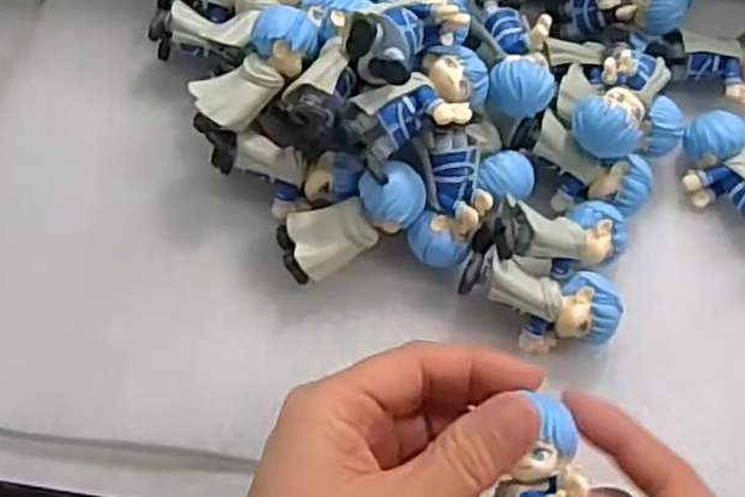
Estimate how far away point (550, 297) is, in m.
0.305
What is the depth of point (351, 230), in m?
0.306
